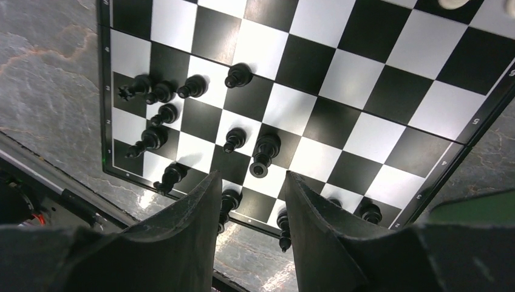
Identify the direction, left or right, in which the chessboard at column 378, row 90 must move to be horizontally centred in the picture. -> Left
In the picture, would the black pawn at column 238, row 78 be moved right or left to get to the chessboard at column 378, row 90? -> Right
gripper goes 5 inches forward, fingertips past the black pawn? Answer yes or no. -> Yes
